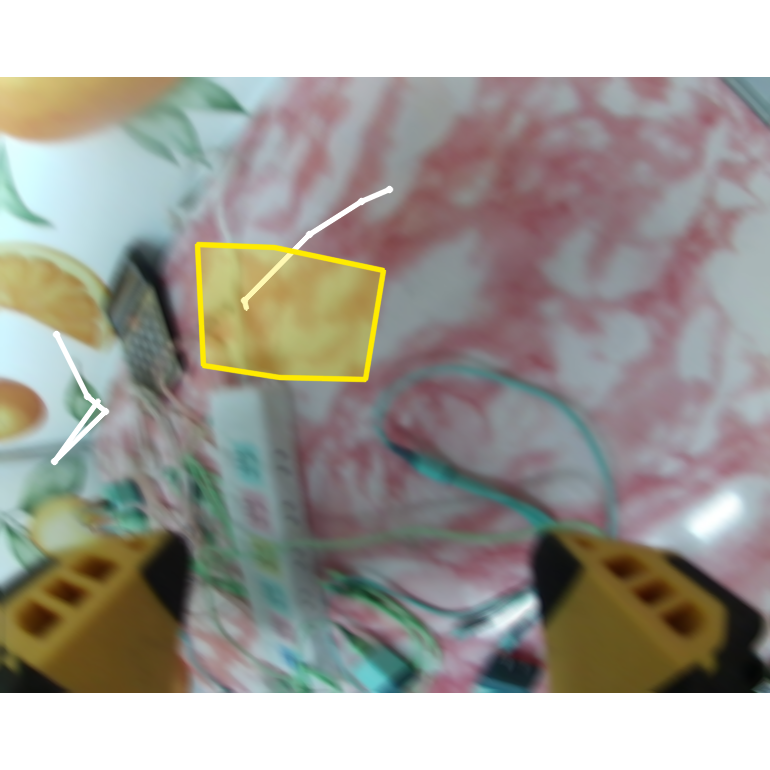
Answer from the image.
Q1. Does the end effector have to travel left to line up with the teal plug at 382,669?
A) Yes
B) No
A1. B

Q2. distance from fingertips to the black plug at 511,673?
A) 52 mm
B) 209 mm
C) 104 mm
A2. B

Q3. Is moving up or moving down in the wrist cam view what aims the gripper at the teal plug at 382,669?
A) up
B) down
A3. B

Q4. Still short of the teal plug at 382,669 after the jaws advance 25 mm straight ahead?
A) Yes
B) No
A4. A

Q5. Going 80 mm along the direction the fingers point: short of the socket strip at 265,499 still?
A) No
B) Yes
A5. B

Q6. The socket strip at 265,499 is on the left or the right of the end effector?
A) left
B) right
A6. A

